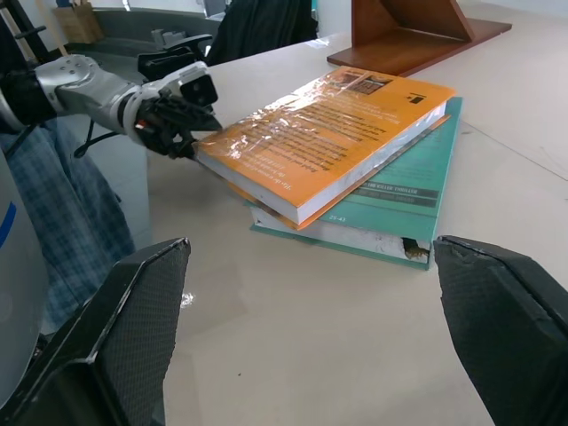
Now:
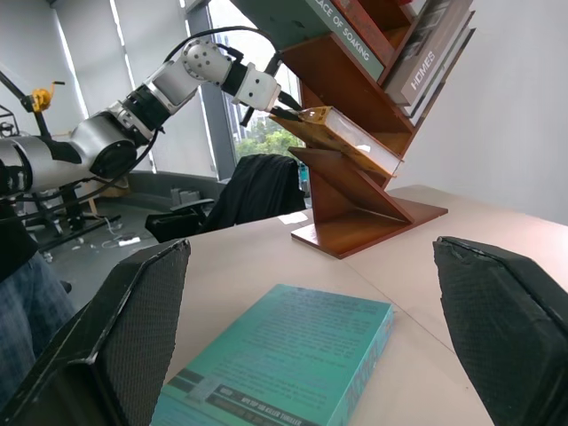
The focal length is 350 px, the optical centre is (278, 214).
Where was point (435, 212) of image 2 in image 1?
[497, 28]
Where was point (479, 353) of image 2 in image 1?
on the gripper
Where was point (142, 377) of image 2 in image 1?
on the gripper
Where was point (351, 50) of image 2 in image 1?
out of view
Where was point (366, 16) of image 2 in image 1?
out of view
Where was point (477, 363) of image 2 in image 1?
on the gripper
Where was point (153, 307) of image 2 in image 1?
on the gripper
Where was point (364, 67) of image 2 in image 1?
out of view
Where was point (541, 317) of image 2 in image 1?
on the gripper
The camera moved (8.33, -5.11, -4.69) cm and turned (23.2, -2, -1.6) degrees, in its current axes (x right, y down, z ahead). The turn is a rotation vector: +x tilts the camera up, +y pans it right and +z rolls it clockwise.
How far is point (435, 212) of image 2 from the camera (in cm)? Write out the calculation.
Match in image 1: (497, 28)
Lens distortion: small
Corrected for the turn = (497, 28) rotated by (-23.2, 2, 1.6) degrees = (491, 188)
Disparity in x = 491 - 435 = 56 px
Pixels from centre = 491 - 278 = 213 px
Depth = (focal length * move right - pixels from centre * move ahead) / disparity = (350 * 8.33 - 213 * (-4.69)) / 56 = (2915.5 - (-998.97)) / 56 = 3914.47 / 56 = 69.9 cm
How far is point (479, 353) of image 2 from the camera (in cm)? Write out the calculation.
Match in image 1: it moves with the camera, so can't triangulate
Depth ≈ 7.7 cm
